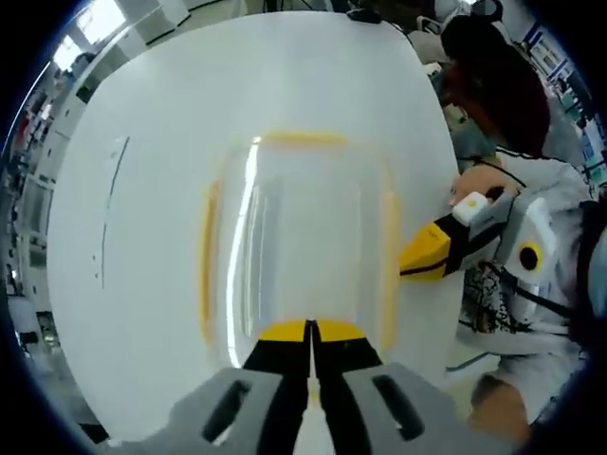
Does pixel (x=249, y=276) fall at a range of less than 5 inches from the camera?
No
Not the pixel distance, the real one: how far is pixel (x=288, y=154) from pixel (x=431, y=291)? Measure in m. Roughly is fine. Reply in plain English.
Taking depth into account, pixel (x=288, y=154) and pixel (x=431, y=291) are 0.24 metres apart.
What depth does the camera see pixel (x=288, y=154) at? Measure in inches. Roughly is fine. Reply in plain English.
The z-distance from the camera to pixel (x=288, y=154) is 9 inches.
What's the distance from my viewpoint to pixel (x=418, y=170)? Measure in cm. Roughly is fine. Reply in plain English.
The z-distance from the camera to pixel (x=418, y=170) is 22 centimetres.
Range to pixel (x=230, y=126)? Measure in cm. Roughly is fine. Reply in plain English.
Measured from the camera, pixel (x=230, y=126) is 23 centimetres away.
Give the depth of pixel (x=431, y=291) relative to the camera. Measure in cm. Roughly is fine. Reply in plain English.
From where the picture was taken, pixel (x=431, y=291) is about 20 centimetres away.
